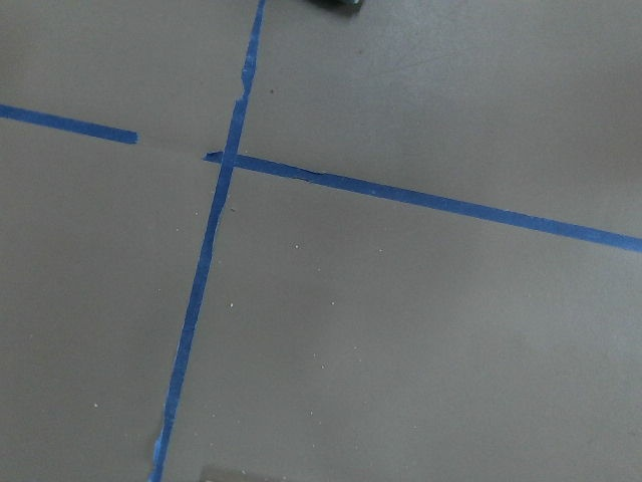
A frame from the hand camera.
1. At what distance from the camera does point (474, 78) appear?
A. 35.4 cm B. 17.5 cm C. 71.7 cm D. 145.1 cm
A
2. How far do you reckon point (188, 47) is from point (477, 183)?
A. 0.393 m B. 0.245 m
B
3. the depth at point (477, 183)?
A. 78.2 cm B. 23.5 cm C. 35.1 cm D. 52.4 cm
C
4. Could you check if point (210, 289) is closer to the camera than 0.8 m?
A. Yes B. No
A
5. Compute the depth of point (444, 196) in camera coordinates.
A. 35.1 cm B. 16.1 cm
A
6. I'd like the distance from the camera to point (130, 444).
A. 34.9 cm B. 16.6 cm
A
